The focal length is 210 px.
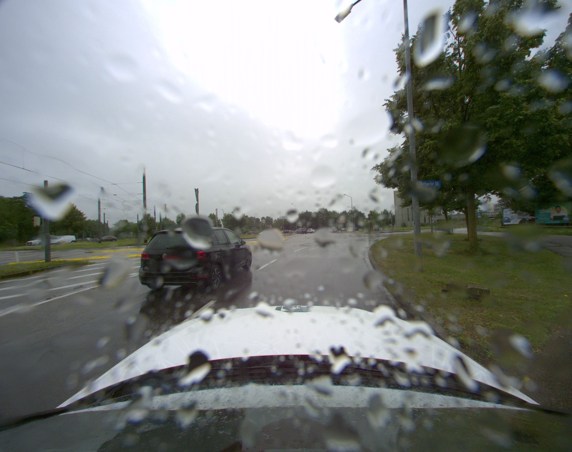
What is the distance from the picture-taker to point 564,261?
23.1 feet

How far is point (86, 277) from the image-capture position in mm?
6980

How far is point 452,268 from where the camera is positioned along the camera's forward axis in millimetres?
6698

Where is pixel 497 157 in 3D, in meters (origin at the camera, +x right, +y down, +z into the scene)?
(8.22, -2.64, 8.46)

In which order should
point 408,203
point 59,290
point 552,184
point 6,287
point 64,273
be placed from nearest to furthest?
point 59,290 → point 6,287 → point 64,273 → point 408,203 → point 552,184

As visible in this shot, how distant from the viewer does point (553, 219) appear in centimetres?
2825

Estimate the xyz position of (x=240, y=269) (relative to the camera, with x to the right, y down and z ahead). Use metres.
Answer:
(-1.71, 1.54, 7.44)

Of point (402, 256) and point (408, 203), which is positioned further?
point (408, 203)

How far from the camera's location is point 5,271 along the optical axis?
700 cm

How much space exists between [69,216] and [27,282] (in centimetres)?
7048

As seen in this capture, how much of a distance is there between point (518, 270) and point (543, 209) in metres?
36.5

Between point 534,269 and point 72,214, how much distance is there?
82.0 meters

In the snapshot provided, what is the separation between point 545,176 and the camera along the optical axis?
29.9 metres

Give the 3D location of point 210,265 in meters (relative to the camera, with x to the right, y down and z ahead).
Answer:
(-1.74, 0.88, 4.72)

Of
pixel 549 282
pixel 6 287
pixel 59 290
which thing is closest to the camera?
pixel 549 282

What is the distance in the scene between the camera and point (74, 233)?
58.0 m

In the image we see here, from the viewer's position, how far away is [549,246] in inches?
439

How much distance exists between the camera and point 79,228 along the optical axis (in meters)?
59.6

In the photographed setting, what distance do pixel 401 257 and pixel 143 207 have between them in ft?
86.7

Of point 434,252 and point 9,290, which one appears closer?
point 9,290

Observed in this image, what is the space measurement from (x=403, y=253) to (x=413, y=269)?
4.33 m

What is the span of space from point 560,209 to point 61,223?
98.6 metres

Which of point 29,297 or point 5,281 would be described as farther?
point 5,281
